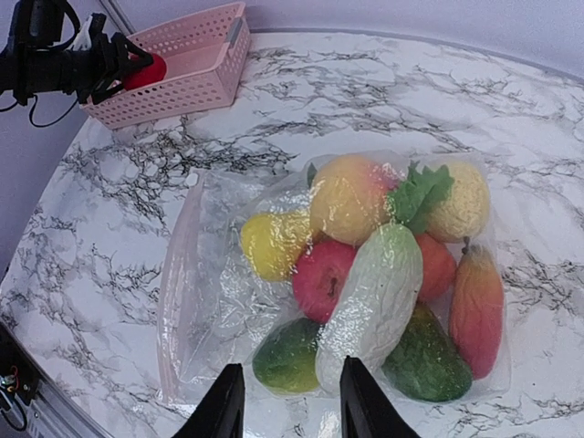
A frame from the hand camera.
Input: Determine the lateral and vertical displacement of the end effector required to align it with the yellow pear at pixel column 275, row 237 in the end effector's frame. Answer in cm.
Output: It's 1.1 cm left and 5.0 cm down in the gripper's frame.
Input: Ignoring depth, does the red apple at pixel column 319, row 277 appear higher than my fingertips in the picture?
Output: Yes.
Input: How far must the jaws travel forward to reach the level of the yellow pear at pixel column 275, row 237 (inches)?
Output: It's 6.9 in.
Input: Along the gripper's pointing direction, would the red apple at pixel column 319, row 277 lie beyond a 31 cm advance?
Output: no
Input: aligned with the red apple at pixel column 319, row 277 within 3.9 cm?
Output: no
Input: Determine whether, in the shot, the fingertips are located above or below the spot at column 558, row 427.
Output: The fingertips appear above the spot at column 558, row 427 in the shot.
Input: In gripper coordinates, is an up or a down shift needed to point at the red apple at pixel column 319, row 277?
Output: In the gripper's frame, the vertical direction toward the red apple at pixel column 319, row 277 is down.
